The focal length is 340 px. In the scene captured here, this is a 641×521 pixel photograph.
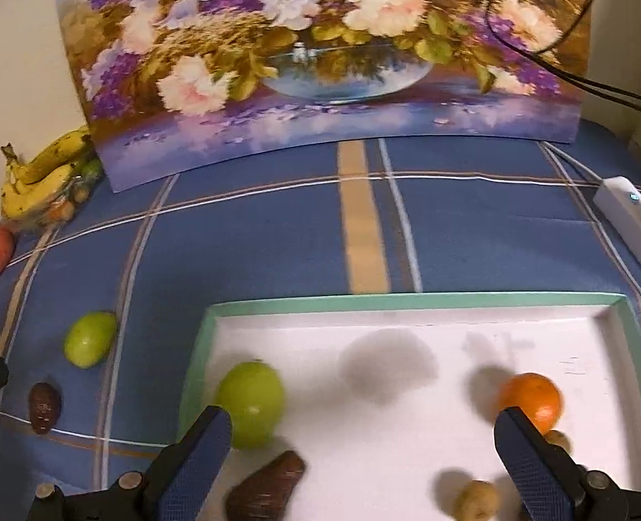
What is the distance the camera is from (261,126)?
34.0 cm

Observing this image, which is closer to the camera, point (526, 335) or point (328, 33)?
point (526, 335)

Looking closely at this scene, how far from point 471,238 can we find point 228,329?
191 mm

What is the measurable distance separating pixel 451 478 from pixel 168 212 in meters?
0.334

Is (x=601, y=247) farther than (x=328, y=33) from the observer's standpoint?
No

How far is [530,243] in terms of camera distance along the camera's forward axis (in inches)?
9.24

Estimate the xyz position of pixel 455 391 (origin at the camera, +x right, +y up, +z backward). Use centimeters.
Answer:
(7.9, -7.6, -17.7)

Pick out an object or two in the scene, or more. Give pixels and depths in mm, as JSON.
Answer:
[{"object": "green fruit", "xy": [253, 403], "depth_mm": 160}, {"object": "dark brown pointed fruit", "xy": [266, 497], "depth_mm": 135}, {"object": "small tan fruit", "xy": [476, 502], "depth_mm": 119}, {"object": "flower painting", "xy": [324, 42], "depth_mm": 283}]

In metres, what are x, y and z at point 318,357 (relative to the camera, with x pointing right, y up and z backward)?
(-0.002, -0.060, -0.204)

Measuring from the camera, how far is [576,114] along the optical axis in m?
0.295

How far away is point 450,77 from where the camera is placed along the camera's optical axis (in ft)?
0.973

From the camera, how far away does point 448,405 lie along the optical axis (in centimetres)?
17.2

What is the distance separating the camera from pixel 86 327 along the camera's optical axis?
0.712 ft

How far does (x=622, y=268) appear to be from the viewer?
0.209 m

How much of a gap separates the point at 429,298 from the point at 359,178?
150mm

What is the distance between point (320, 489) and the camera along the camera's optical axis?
0.505 feet

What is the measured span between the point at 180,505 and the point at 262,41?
354mm

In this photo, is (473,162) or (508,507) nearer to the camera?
(508,507)
